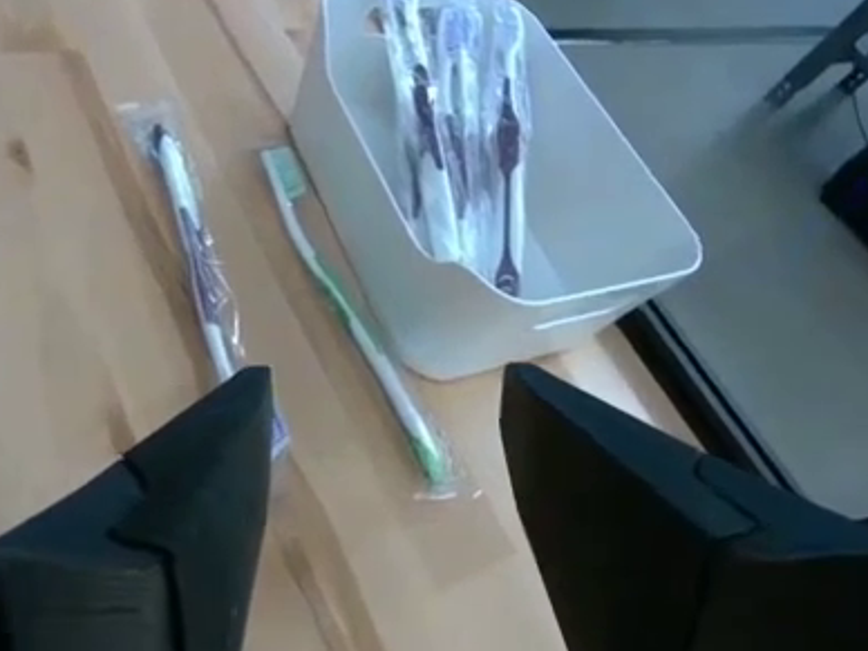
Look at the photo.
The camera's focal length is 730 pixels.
- lateral correction for the toothbrush seen at (280, 162): Left
- range to the white bin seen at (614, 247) from gripper tips: 0.301 meters
- the toothbrush seen at (280, 162) approach depth from the gripper tips: 0.277 meters
